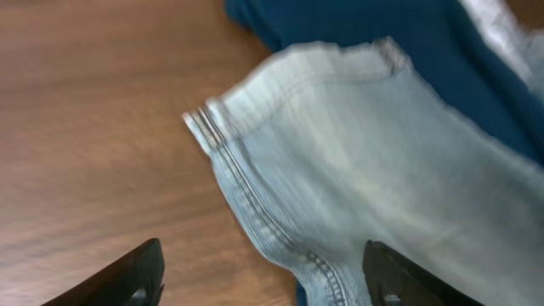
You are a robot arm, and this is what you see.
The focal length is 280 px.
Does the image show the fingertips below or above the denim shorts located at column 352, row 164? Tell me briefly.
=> The fingertips appear below the denim shorts located at column 352, row 164 in the image.
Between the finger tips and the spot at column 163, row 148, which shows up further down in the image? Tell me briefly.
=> In the image, the finger tips appear further down.
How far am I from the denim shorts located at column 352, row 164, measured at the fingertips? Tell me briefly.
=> 11.1 centimeters away.
